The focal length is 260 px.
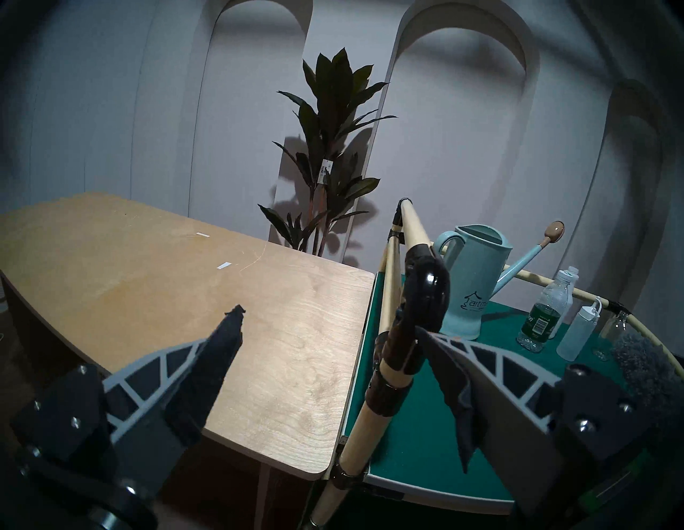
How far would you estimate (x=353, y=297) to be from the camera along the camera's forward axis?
0.629 metres

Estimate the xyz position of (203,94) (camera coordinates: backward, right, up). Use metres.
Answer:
(-1.668, -0.944, 1.201)

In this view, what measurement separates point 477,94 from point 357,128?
2.619 ft

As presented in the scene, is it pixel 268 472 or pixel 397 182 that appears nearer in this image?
pixel 268 472

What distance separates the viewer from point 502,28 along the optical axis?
119.9 centimetres

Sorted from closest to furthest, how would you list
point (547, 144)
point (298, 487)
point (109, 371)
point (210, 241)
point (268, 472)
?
point (109, 371) < point (268, 472) < point (210, 241) < point (298, 487) < point (547, 144)

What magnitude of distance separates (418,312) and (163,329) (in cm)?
39.5

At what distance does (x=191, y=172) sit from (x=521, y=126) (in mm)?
2217

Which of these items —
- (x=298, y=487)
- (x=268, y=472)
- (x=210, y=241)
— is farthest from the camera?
(x=298, y=487)

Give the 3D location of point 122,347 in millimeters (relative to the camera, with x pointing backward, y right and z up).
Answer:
(-325, -303, -120)

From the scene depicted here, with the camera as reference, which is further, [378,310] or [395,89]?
[395,89]

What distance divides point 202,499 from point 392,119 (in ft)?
6.580

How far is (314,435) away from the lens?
289 mm

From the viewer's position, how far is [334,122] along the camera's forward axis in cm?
121.7

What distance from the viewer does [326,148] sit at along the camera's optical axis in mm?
1318

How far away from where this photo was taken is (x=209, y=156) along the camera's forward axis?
1803 millimetres

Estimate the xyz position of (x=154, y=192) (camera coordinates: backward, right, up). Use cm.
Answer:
(-178.1, -134.5, 52.5)

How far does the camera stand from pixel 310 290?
0.611 m

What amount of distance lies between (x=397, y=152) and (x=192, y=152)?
1480 millimetres

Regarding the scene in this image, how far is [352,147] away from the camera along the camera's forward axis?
1.433 m

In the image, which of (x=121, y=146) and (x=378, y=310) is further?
(x=121, y=146)

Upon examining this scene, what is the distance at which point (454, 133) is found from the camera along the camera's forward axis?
1.468m

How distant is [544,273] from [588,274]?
1.713 ft
